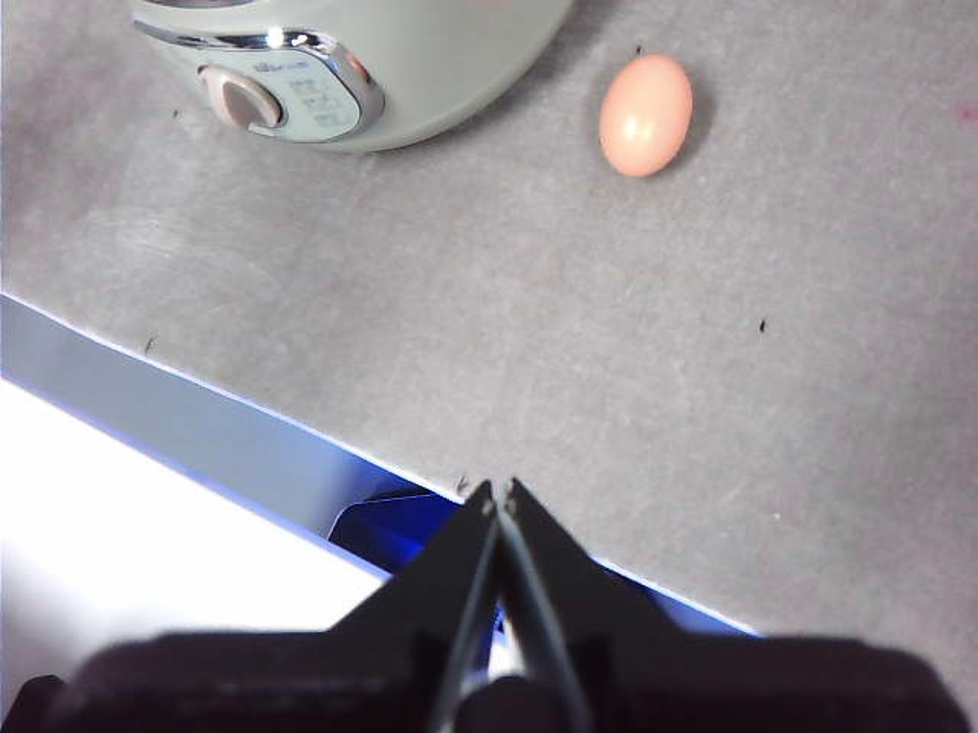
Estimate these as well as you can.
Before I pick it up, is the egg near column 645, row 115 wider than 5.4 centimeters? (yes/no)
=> No
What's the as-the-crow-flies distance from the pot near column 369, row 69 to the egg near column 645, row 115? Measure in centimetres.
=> 12.8 centimeters
